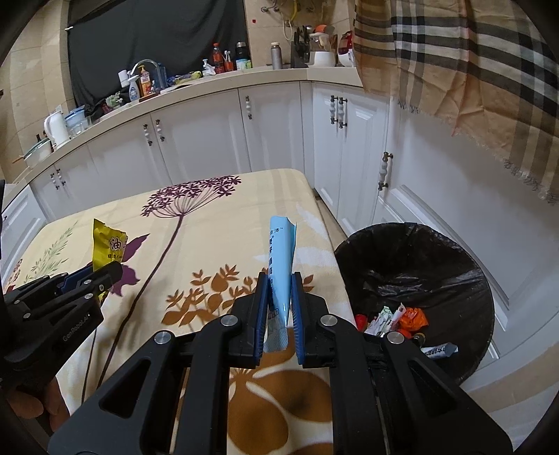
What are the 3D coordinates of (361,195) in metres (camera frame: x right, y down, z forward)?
(0.293, -0.113, 0.726)

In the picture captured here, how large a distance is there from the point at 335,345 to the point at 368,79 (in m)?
0.50

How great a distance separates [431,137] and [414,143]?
56mm

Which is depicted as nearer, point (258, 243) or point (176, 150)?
point (258, 243)

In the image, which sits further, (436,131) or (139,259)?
(436,131)

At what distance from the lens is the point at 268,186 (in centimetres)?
30.1

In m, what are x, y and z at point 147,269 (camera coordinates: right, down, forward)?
(-0.148, 0.047, 0.207)

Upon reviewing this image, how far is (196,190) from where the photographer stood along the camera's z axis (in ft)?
1.05

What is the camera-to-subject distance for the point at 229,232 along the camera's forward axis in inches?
9.36

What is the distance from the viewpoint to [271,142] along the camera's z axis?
3.395 ft

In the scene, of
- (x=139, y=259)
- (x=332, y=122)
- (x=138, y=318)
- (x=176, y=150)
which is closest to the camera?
(x=138, y=318)

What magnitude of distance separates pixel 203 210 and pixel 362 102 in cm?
57.7

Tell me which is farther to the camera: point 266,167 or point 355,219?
point 266,167

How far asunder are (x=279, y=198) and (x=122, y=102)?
5.455ft

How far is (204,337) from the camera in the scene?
0.223 ft

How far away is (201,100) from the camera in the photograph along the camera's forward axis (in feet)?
2.66

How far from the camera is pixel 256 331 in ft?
0.25

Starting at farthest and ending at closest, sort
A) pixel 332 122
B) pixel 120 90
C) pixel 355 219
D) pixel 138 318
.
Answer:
pixel 120 90, pixel 355 219, pixel 332 122, pixel 138 318

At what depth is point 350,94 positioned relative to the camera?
59.1cm

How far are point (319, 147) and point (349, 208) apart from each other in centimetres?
36.5

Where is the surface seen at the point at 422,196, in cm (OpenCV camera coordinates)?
(33.6, -7.3, 42.5)

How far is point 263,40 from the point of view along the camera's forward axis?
3.448ft

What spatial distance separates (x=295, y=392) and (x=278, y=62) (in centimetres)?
154.1
